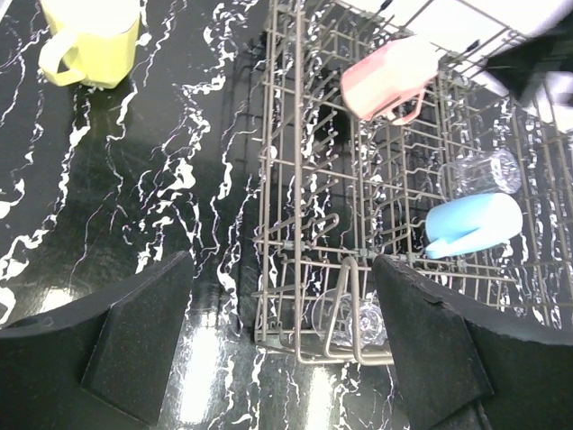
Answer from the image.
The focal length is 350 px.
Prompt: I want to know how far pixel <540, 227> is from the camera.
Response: 72.7 cm

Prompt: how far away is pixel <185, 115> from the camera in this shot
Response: 46.1 cm

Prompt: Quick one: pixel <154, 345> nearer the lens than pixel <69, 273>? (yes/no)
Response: yes

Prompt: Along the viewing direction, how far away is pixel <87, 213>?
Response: 38.6 cm

